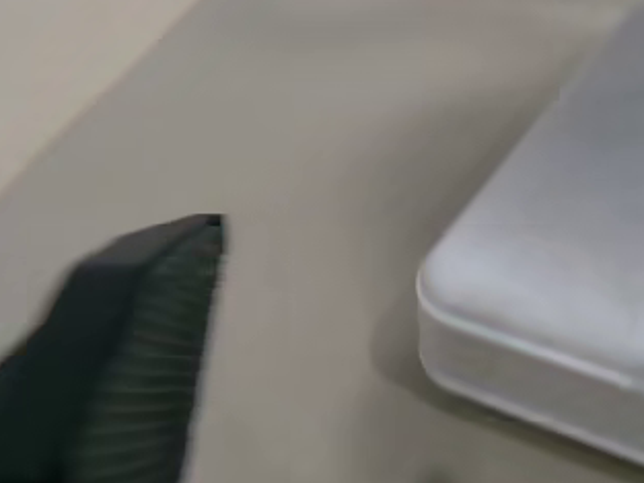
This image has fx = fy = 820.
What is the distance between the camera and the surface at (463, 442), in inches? 6.8 in
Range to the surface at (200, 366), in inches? 3.6 in
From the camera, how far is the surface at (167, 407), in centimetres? 8.0 cm
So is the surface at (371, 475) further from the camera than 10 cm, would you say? yes
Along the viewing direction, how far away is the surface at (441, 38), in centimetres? 33.4 cm
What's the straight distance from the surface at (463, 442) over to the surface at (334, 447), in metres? 0.027 m
